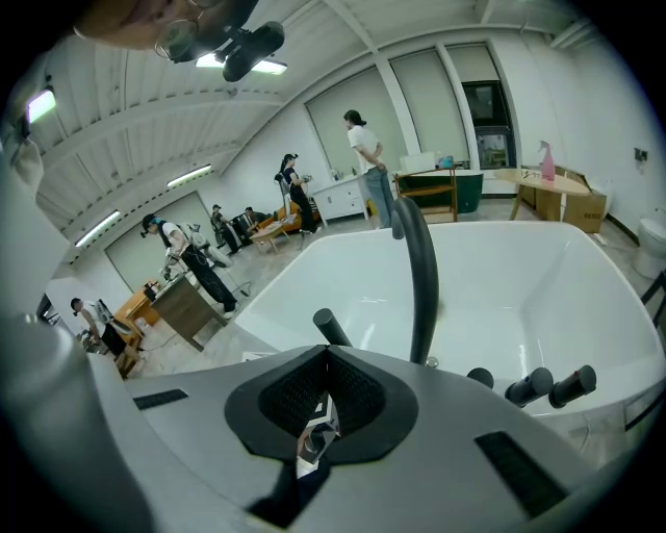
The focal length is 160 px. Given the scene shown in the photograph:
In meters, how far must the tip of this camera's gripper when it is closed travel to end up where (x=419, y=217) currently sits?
0.151

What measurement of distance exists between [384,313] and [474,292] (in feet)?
1.611

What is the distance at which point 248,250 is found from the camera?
4.056 metres

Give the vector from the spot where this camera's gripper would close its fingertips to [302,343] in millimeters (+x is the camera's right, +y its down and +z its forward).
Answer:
(-73, 155, 303)

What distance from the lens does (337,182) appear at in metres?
2.472

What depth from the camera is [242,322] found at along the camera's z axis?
1.868ft

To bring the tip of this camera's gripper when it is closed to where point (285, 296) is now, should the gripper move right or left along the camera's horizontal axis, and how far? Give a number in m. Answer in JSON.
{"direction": "left", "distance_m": 0.221}

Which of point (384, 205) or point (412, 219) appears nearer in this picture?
point (412, 219)

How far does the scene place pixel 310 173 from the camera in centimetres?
310.3

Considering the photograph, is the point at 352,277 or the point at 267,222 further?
the point at 267,222

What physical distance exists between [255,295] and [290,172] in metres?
2.088

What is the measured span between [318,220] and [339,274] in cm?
277.3

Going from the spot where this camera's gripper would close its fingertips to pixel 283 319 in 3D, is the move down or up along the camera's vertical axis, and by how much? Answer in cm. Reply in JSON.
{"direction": "down", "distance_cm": 19.2}

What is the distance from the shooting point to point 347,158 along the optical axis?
2.672 m

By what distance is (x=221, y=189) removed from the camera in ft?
14.197

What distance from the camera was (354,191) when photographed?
2442 mm

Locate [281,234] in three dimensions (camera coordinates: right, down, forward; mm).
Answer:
(-1296, -859, 3949)

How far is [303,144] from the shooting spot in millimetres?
2754

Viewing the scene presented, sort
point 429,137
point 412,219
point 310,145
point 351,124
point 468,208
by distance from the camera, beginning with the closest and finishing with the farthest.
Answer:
point 412,219 → point 351,124 → point 468,208 → point 429,137 → point 310,145

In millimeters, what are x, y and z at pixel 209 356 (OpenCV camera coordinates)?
(-1219, 890, 1227)

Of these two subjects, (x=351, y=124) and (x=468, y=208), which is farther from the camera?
(x=468, y=208)

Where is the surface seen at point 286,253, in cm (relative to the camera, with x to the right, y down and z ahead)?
(-78.5, -25.2, 270.6)

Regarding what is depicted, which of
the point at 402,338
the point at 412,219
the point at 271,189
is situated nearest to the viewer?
the point at 412,219

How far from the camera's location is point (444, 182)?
1.542 meters

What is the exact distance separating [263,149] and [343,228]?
289.7 centimetres

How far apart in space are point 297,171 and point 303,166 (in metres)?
0.208

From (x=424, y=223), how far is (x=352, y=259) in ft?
2.634
